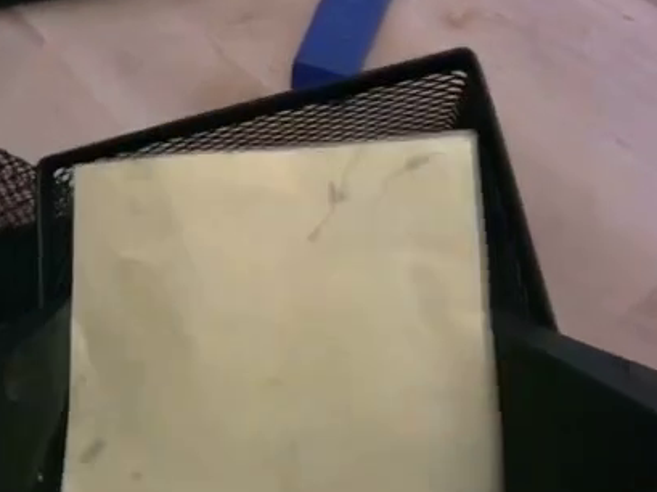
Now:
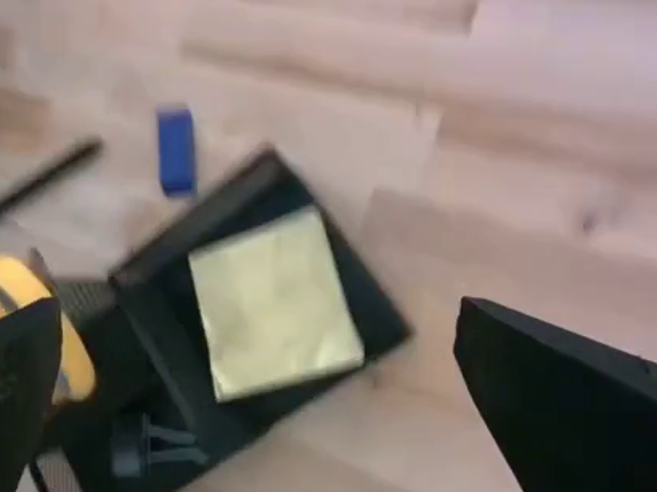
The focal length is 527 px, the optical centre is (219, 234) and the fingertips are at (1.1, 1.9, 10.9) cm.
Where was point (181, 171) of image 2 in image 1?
[338, 61]
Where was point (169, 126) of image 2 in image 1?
out of view
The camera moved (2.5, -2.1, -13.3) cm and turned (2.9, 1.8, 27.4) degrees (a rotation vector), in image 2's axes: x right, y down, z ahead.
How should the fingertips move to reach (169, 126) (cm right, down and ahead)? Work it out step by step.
Same point in image 1: out of view, so can't triangulate
Depth ≈ 30.2 cm
Right of the camera = (x - centre x) * depth / focal length = (169 - 219) * 30.2 / 527 = -2.9 cm
Down from the camera = (y - centre y) * depth / focal length = (126 - 234) * 30.2 / 527 = -6.2 cm
Offset = (right, down, depth) - fingertips = (-2.9, -6.2, 30.2) - (1.1, 1.9, 10.9) = (-4.0, -8.1, 19.3) cm
Would the fingertips close on that exact spot? no
